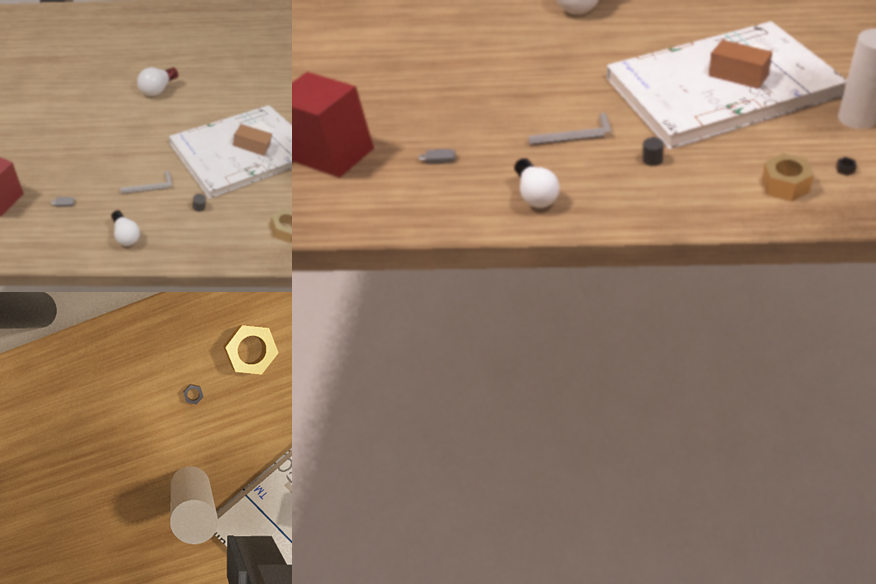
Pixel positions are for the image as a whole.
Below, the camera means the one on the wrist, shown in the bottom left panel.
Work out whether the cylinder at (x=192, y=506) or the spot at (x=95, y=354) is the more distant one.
The spot at (x=95, y=354)

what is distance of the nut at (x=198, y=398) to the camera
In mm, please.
405 millimeters

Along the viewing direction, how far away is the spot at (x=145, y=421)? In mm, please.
422 millimeters

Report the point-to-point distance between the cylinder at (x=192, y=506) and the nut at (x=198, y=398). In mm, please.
105 millimeters

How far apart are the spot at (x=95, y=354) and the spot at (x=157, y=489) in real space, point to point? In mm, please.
140 millimeters

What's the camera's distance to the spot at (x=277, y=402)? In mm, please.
410 millimeters

